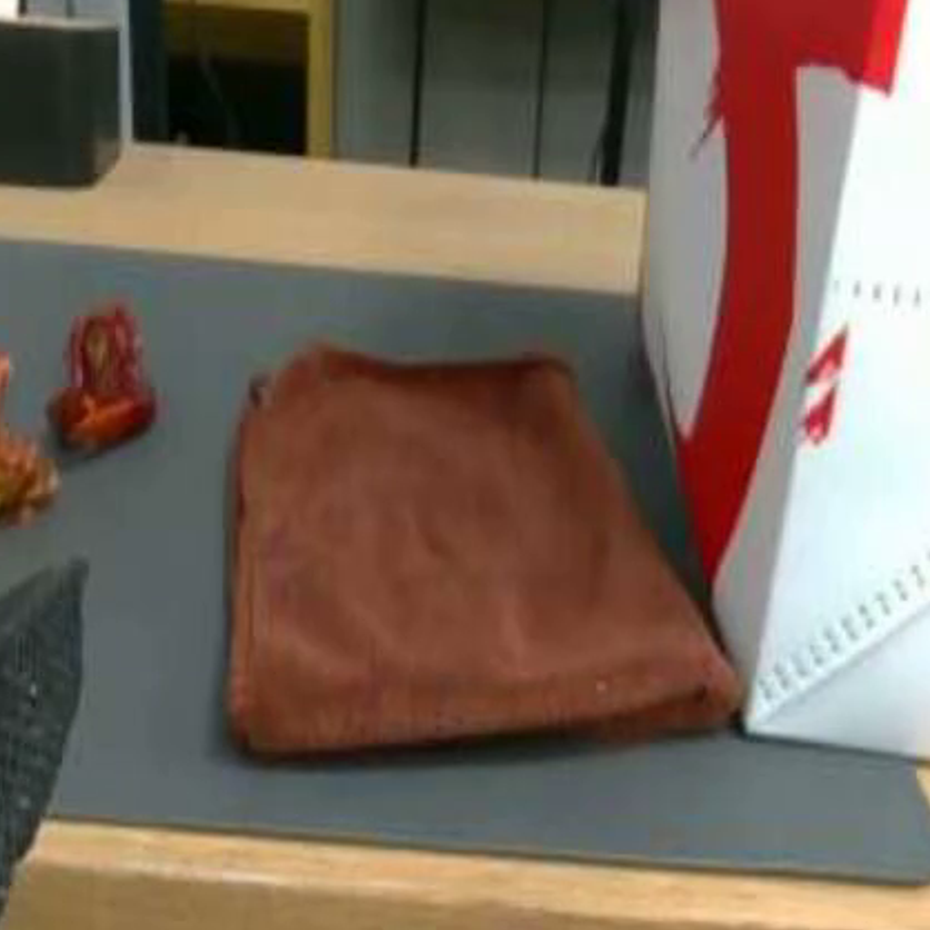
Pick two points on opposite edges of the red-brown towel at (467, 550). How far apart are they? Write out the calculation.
Actual size: about 13.6 cm
Opposite edges: (232, 550), (659, 550)
Apparent size = 659 - 232 = 427 px
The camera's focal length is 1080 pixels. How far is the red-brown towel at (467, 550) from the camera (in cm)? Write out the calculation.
Distance = focal length * actual size / apparent size = 1080 * 13.6 / 427 = 34.4 cm
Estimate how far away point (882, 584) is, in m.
0.29
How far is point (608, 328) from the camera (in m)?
0.60
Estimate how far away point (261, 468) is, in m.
0.39
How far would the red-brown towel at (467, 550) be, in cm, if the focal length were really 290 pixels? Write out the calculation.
Distance = focal length * actual size / apparent size = 290 * 13.6 / 427 = 9.2 cm
